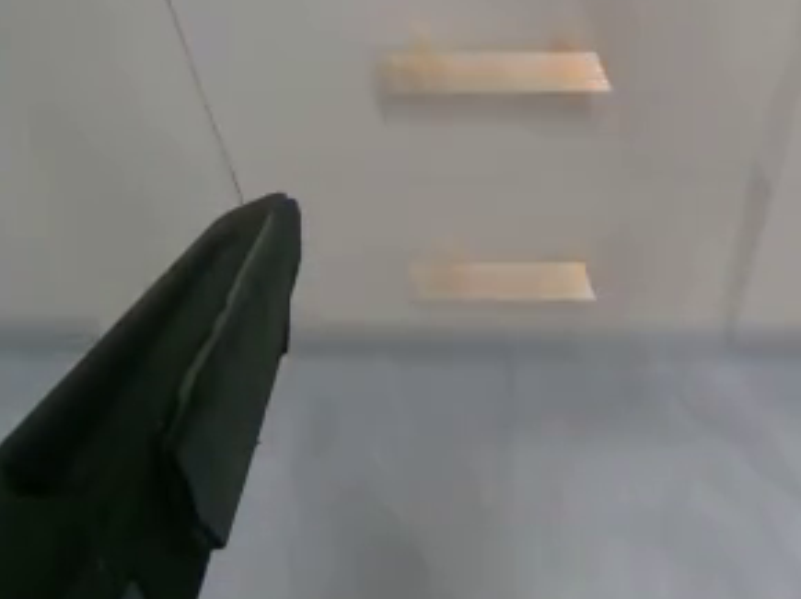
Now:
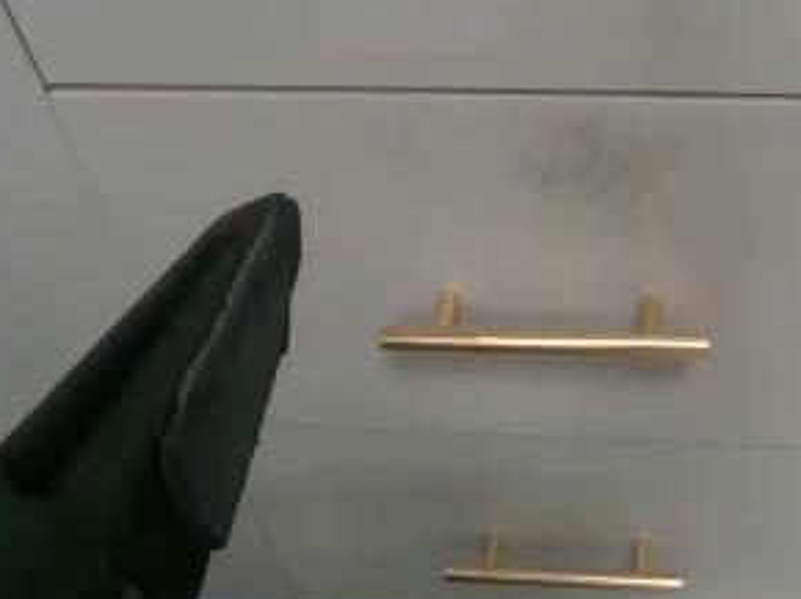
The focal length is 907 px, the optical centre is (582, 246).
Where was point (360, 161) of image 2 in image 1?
out of view
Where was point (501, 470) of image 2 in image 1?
[462, 197]
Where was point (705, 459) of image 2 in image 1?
[605, 183]
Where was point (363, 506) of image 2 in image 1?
[359, 234]
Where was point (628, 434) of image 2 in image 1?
[552, 163]
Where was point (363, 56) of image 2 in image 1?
out of view
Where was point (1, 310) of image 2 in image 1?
[107, 71]
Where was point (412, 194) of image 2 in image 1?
out of view
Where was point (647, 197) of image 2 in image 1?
out of view
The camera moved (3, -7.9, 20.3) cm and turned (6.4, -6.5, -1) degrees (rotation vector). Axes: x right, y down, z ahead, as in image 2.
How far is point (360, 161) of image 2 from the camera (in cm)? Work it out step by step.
Match in image 1: out of view, so can't triangulate
Estimated depth ≈ 33.1 cm
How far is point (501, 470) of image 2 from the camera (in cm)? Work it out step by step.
Match in image 1: (462, 197)
Lens distortion: small
Without the rotation = (462, 197) rotated by (-6.4, 6.5, 1) degrees = (566, 297)
Parallax in y = 297 - 470 = -173 px
Pixels from centre = 297 - 246 = 51 px
Depth = (focal length × move down - pixels from centre × move ahead) / parallax = (907 × (-7.9) - 51 × 20.3) / (-173) = (-7165.3 - 1035.3) / (-173) = -8200.6 / (-173) = 47.4 cm
